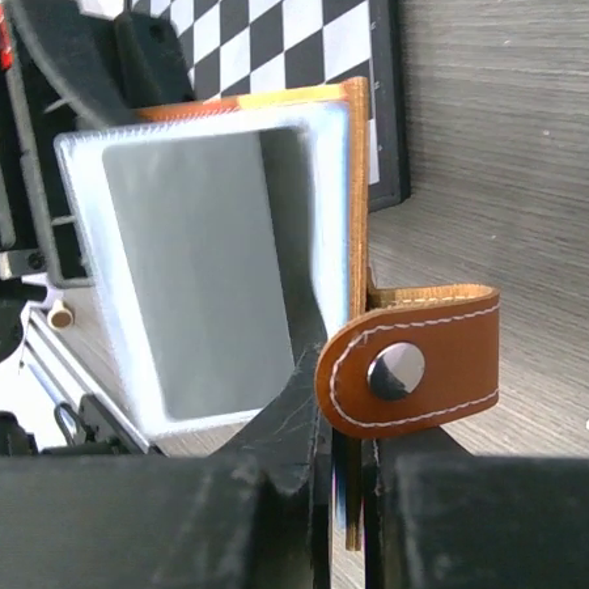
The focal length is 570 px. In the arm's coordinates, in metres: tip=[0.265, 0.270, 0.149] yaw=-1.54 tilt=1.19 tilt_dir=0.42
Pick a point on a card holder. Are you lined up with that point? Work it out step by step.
Card holder: pixel (407, 363)
Where the gripper would land if it went straight down: (570, 372)
Error right in the image ≈ 0.050 m (measured in the arm's xy plane; from this camera angle, the point appears left of the landing spot)
Error up in the image ≈ -0.003 m
Image right, in the arm's axes = (cos(yaw), sin(yaw)) = (cos(-1.54), sin(-1.54)) = (0.031, -1.000)
Image up, in the arm's axes = (-sin(yaw), cos(yaw)) = (1.000, 0.031)
Move = error right × image right + error up × image up = 0.050 × (0.031, -1.000) + (-0.003) × (1.000, 0.031) = (-0.001, -0.050) m
Goal = tip + move = (0.265, 0.270) + (-0.001, -0.050) = (0.264, 0.220) m
Distance to move = √((-0.001)² + (-0.050)²) = 0.050 m
Lined up (within 0.02 m)? 0.050 ≥ 0.02, so no
